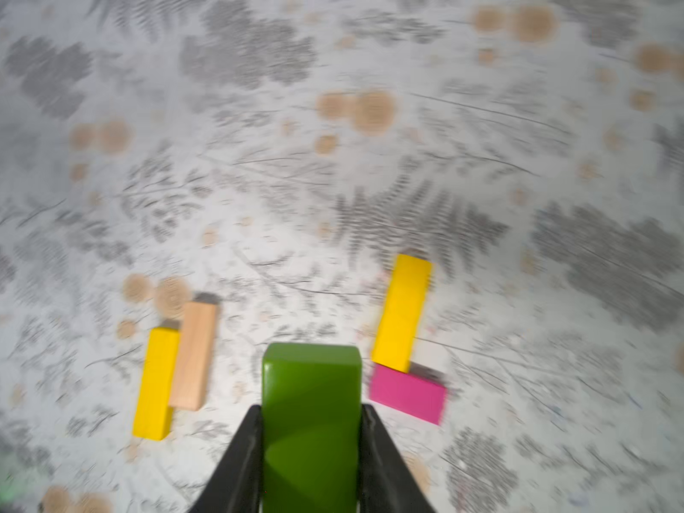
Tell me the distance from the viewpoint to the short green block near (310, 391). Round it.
Depth: 8 centimeters.

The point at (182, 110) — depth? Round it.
29 centimeters from the camera.

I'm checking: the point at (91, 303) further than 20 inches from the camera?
Nope

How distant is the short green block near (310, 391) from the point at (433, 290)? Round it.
Approximately 21 centimeters.

